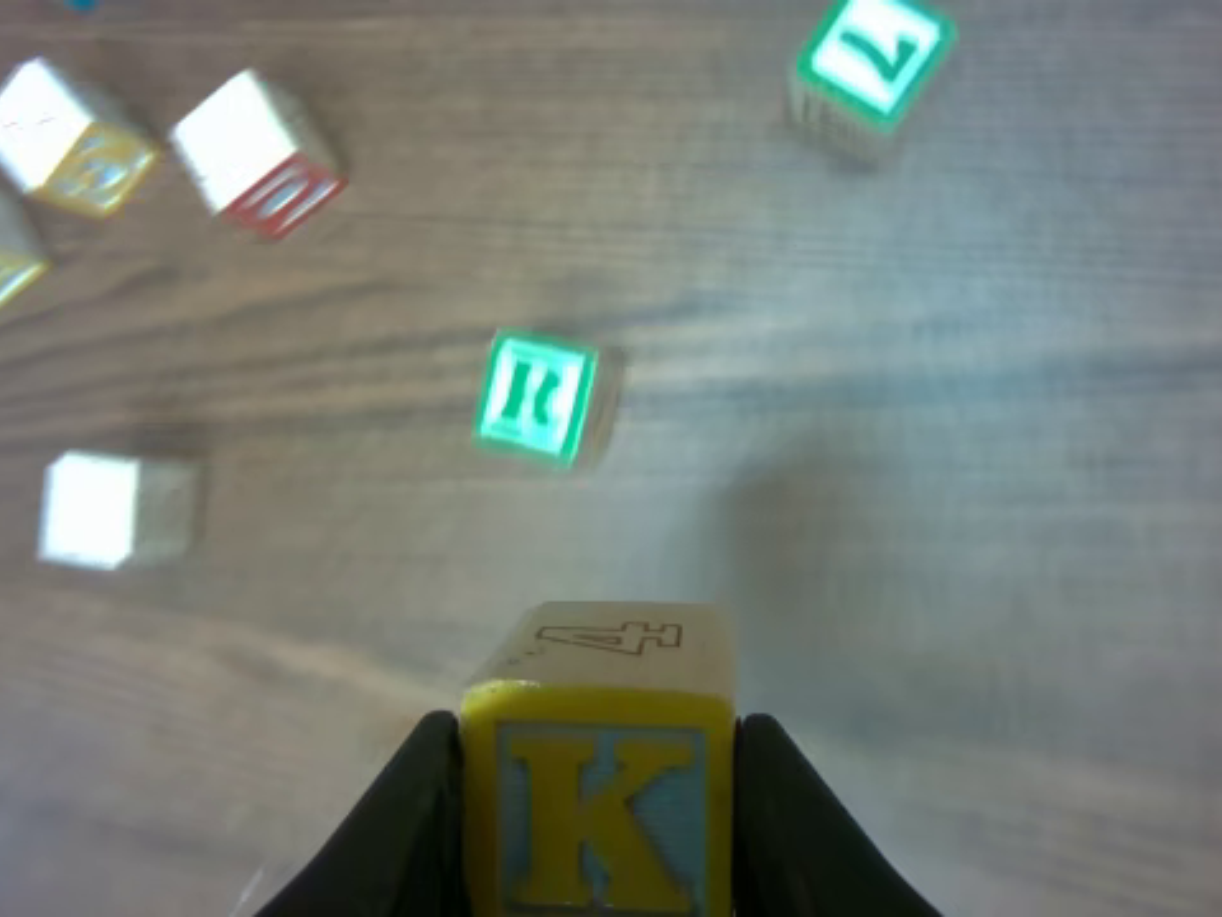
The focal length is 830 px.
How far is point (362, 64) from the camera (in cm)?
26.2
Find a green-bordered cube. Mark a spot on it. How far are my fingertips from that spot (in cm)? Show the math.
Where the fingertips would meet: at (624, 758), depth ≈ 9.5 cm
Green-bordered cube: at (546, 393), depth ≈ 21.9 cm
Forward = object depth - fingertip depth = 21.9 - 9.5 = 12.4 cm
Right of the fingertips ≈ -2.1 cm
Down from the fingertips ≈ -5.1 cm
Distance = √(forward² + right² + down²) = √(12.4² + (-2.1)² + (-5.1)²) = 13.6 cm
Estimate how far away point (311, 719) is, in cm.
27.0
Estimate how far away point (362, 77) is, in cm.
26.2
